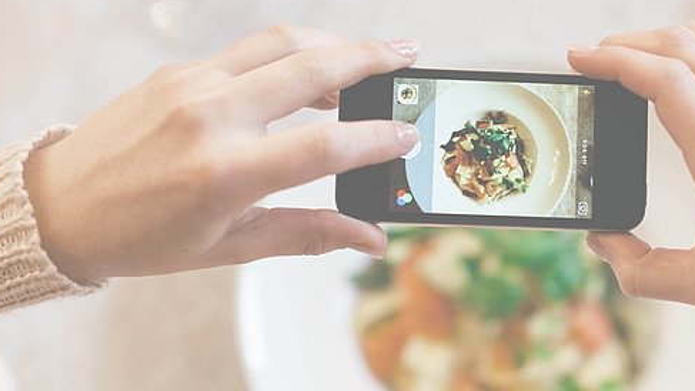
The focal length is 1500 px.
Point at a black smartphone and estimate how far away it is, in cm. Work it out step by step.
Pixel: (503, 151)
Edge pixels: (340, 117), (645, 154)
Apparent size = sqrt((645 - 340)^2 + (154 - 117)^2) = 307 px
Real size ≈ 11.5 cm
Distance = focal length * real size / apparent size = 1500 * 11.5 / 307 = 56.2 cm
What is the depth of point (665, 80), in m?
0.519
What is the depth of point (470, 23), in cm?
77.5
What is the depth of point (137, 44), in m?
0.780
